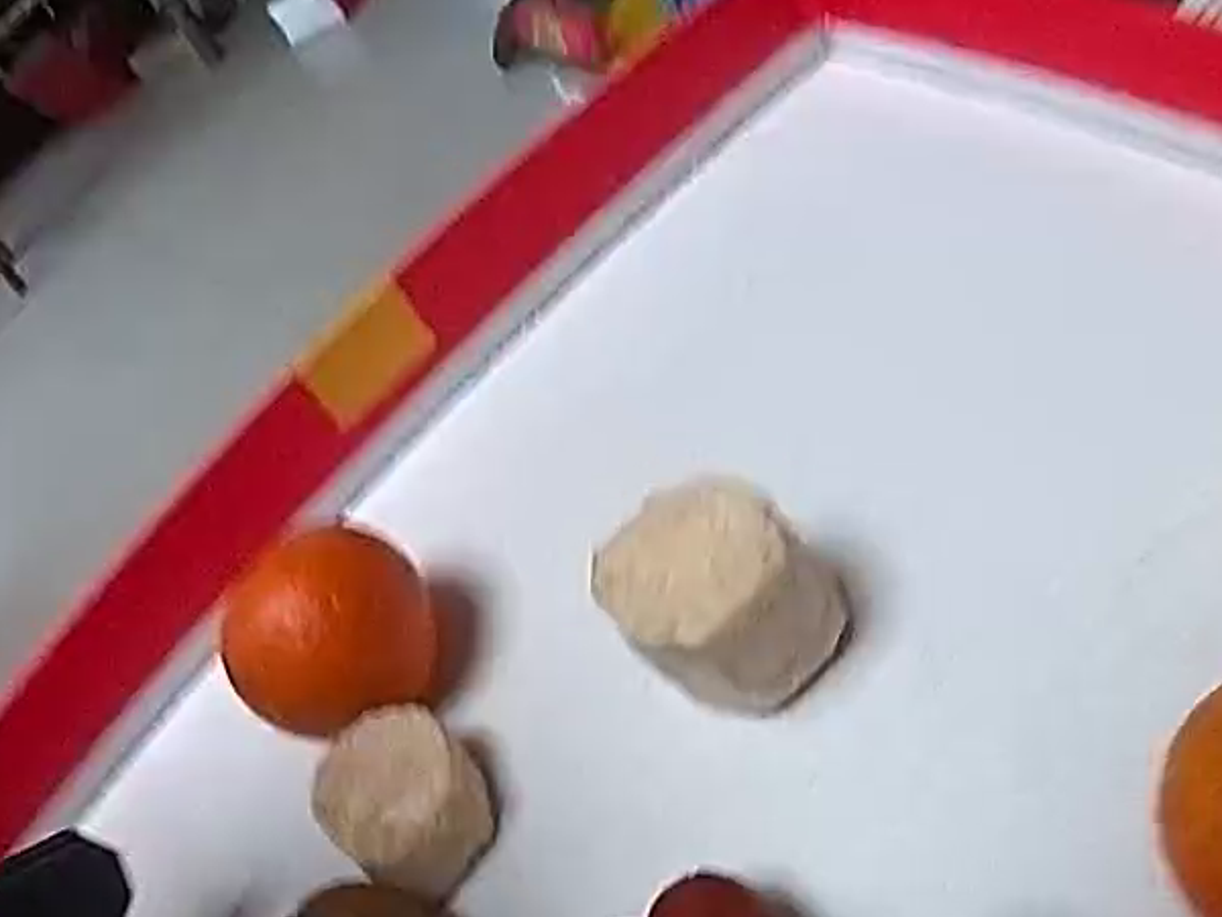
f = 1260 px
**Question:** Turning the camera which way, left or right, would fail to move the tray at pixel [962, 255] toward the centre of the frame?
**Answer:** Left

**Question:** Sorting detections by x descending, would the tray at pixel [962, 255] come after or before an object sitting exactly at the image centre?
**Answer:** Before

